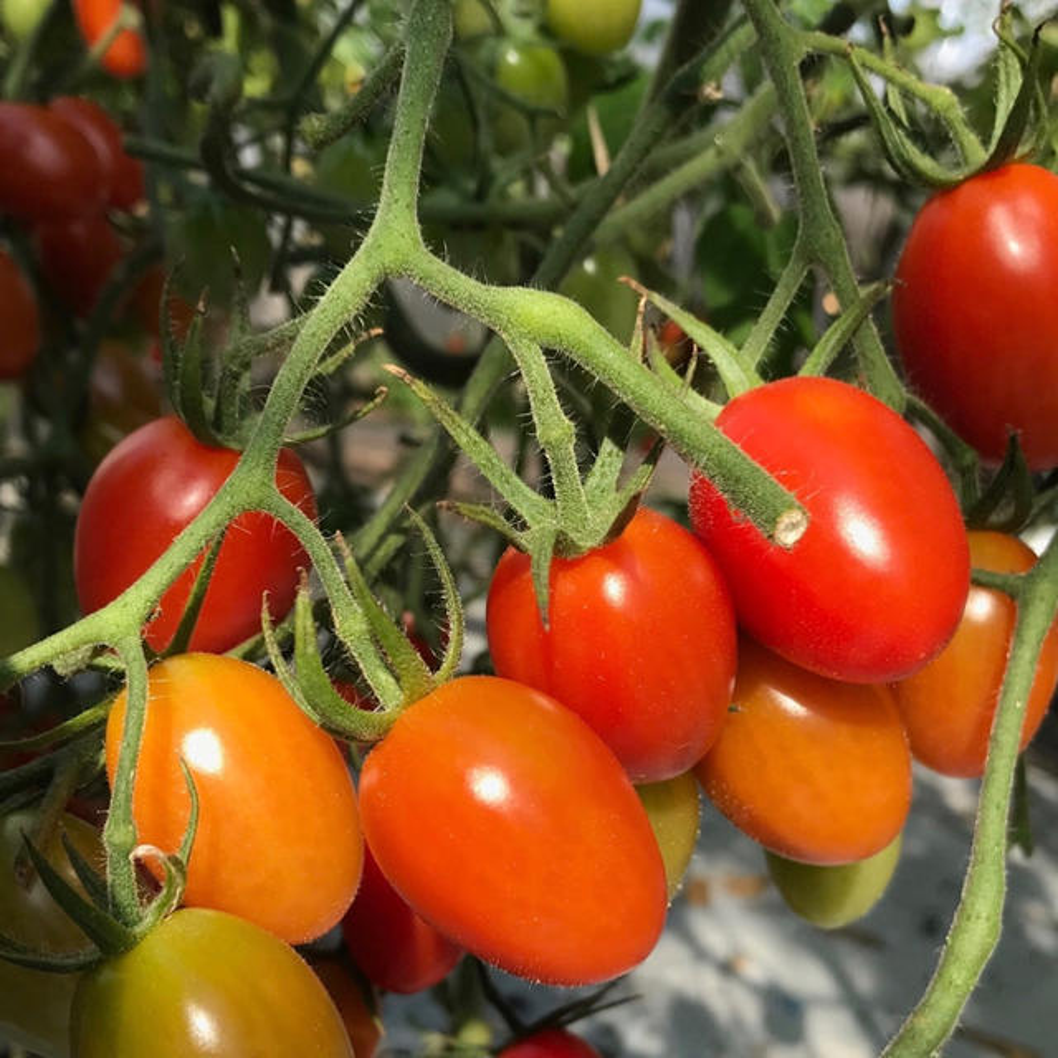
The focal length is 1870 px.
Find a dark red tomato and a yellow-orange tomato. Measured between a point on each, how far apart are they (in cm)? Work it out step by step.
Dark red tomato: pixel (516, 832), depth: about 21.6 cm
Yellow-orange tomato: pixel (245, 794), depth: about 21.8 cm
Difference across the image: about 3.2 cm
Depth difference = 21.8 - 21.6 = 0.2 cm
Straight-line distance = sqrt(difference across the image^2 + depth difference^2) = sqrt(3.2^2 + 0.2^2) = 3.2 cm
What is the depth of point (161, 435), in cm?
25.7
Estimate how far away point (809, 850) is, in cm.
25.4
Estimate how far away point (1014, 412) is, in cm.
26.5
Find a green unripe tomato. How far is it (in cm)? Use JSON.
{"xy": [834, 885], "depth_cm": 29.1}
